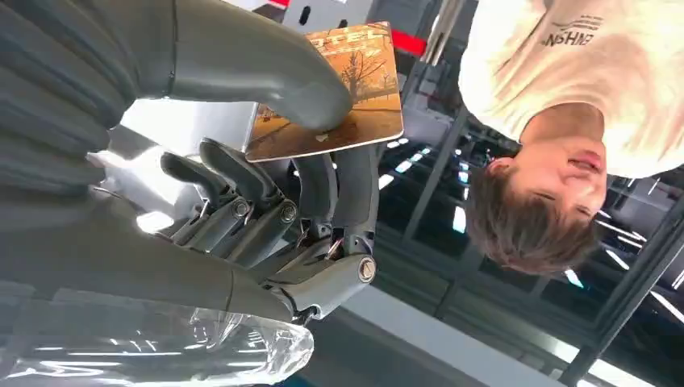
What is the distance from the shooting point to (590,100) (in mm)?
560

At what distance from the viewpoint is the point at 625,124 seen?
0.57 metres

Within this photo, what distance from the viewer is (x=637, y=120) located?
0.56 m

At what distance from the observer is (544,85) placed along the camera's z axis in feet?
1.94

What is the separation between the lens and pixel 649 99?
553 millimetres

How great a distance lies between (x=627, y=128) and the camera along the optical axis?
0.57 metres

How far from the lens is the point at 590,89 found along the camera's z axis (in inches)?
22.08
